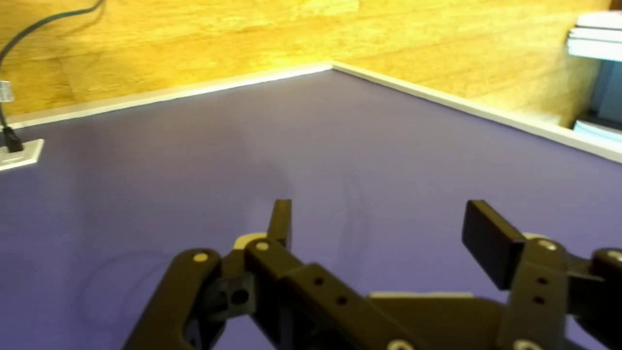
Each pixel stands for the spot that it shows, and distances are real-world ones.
The Euclidean distance from the spot at pixel (164, 180) to the spot at pixel (213, 86) measures 55.0cm.
The Euclidean distance from the spot at pixel (248, 207) to the spot at pixel (482, 25) measures 156.4cm.
The Euclidean distance from the spot at pixel (288, 20) to the spot at pixel (239, 194) measures 81.7cm.
